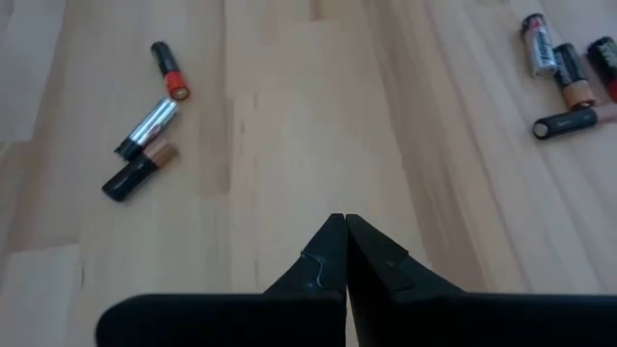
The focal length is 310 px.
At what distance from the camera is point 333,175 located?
0.648 feet

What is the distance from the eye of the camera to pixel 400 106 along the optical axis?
0.216 m

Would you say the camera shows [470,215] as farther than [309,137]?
No

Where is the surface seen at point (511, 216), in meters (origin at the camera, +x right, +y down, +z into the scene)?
(0.118, 0.024, 0.183)

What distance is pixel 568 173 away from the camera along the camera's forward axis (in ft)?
0.632

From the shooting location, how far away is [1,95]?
232mm

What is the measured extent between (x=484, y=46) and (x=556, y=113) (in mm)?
70

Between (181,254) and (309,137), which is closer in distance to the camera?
(181,254)

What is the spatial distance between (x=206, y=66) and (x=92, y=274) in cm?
15.8

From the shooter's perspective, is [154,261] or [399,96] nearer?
[154,261]

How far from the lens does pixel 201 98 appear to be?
22.5 centimetres

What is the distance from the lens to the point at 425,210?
7.35 inches

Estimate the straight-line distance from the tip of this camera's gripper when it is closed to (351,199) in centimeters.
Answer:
8.3

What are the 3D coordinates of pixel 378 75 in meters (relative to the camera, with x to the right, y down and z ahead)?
(0.049, -0.072, 0.227)

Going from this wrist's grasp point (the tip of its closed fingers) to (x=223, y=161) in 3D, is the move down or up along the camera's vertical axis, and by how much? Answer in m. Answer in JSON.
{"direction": "up", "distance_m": 0.028}

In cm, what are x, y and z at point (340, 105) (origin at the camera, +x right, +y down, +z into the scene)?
(2.1, -4.8, 21.8)

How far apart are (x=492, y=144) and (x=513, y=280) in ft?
0.279

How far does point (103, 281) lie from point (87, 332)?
2.6 centimetres

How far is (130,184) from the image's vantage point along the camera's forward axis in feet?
0.625

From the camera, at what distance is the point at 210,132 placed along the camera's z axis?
21.3 cm

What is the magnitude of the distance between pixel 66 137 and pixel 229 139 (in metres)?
0.117

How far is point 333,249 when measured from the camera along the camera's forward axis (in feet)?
0.254

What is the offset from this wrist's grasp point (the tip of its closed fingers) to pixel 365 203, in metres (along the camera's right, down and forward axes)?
(0.023, -0.001, 0.081)

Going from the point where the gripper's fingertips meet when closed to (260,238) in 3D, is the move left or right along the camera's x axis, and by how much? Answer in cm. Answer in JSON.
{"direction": "left", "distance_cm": 4.0}

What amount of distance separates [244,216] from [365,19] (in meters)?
0.181
